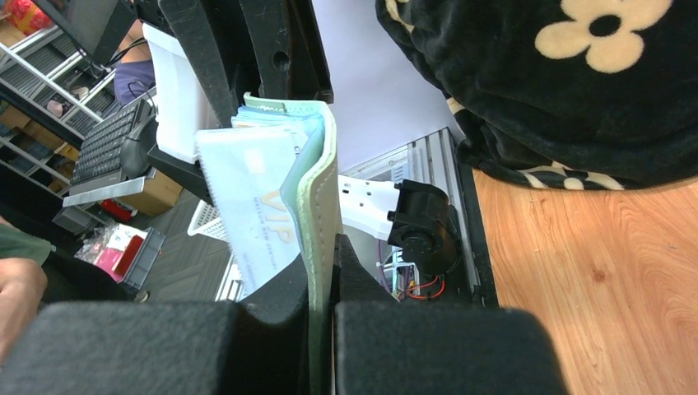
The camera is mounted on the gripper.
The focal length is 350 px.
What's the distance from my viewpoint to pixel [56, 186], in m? 4.076 m
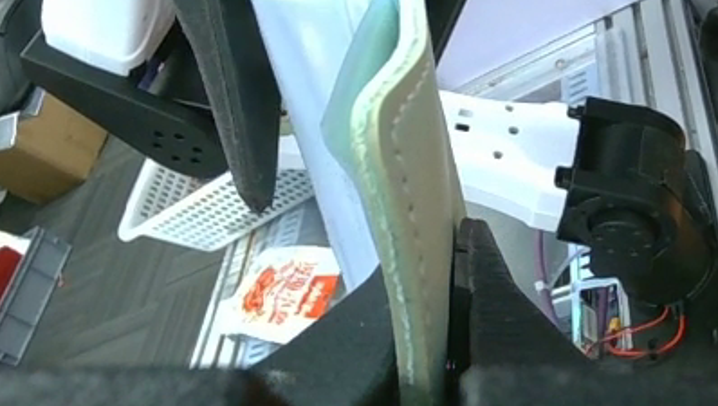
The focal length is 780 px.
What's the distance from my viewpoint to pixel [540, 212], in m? 0.438 m
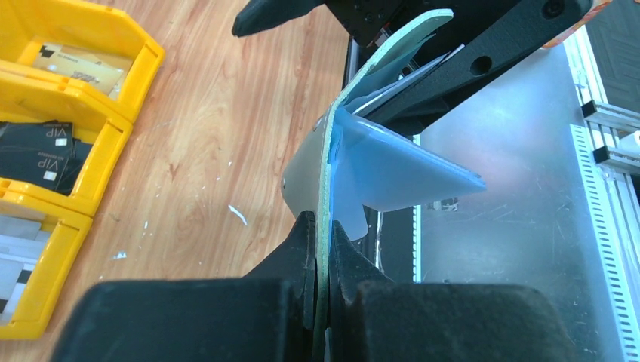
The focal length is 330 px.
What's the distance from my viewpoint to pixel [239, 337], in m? 0.031 m
